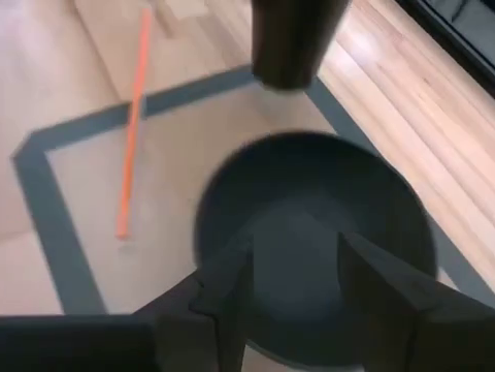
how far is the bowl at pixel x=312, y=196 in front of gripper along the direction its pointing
146 millimeters
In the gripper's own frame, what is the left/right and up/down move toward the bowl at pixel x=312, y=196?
right by 24 millimeters, down by 42 millimeters
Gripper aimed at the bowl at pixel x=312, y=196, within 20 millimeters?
no
